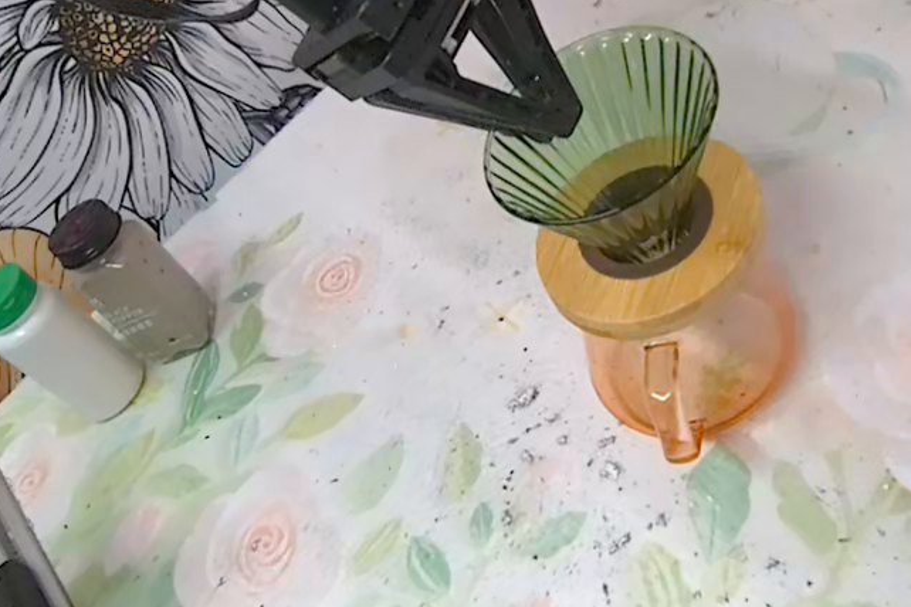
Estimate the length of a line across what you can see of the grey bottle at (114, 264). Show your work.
True span ≈ 11.1 cm
Opposite edges: (68, 211), (191, 350)
Span in pixels = √((191 - 68)² + (350 - 211)²) = 186 px
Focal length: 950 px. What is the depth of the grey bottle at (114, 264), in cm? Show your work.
Distance from the camera = focal length × true span / span in pixels = 950 × 11.1 / 186 = 56.7 cm
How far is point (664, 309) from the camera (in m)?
0.379
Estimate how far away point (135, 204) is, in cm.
77.4
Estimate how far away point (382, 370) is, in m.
0.563
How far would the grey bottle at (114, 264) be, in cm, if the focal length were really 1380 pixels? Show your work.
Distance from the camera = focal length × true span / span in pixels = 1380 × 11.1 / 186 = 82.4 cm
